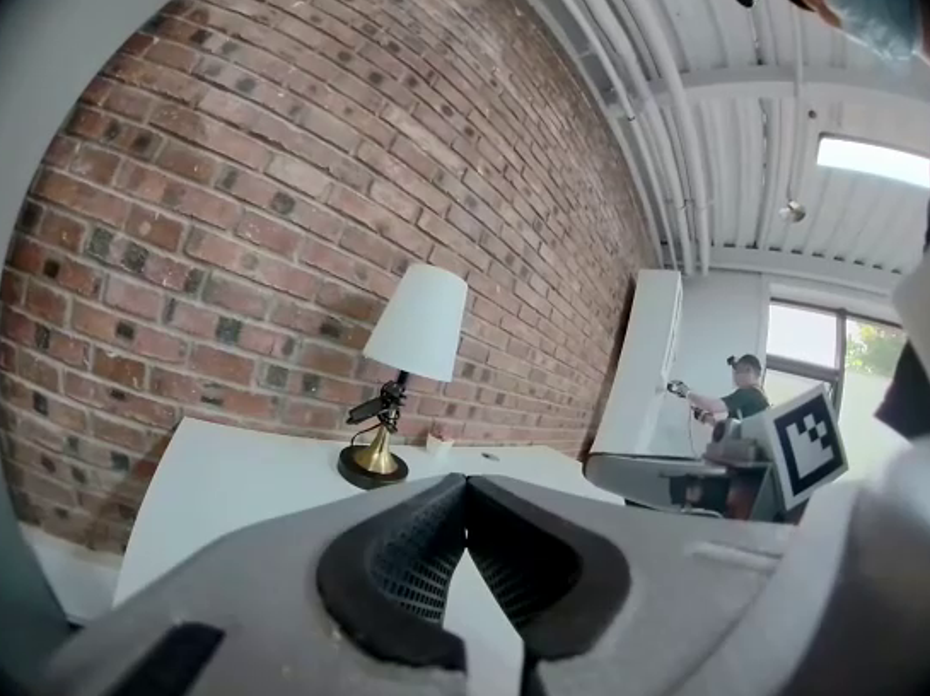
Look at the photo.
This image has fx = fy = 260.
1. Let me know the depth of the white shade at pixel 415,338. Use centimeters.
Approx. 38.4 cm
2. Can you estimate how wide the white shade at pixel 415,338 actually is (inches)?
Approx. 4.9 in
